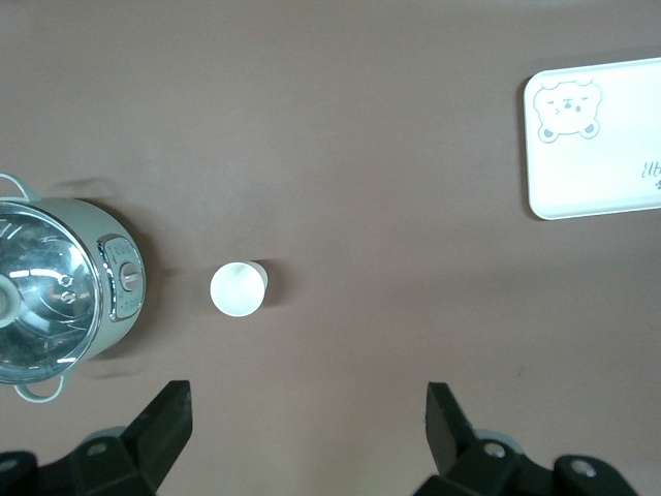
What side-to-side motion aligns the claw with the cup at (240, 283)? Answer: Left: 123mm.
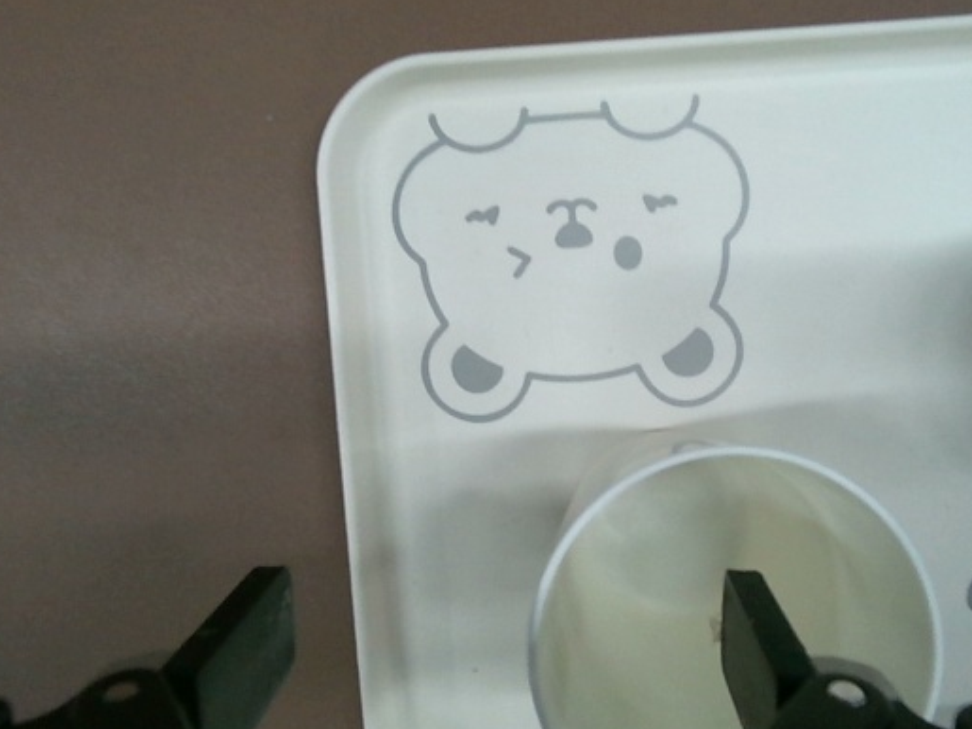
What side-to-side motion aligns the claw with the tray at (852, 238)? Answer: Right: 98mm.
